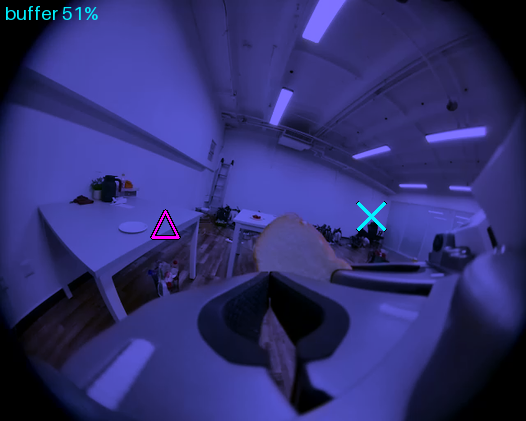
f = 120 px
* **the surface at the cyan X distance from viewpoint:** 4.63 m
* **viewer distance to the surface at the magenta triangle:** 0.62 m
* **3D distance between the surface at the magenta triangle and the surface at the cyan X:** 6.73 m
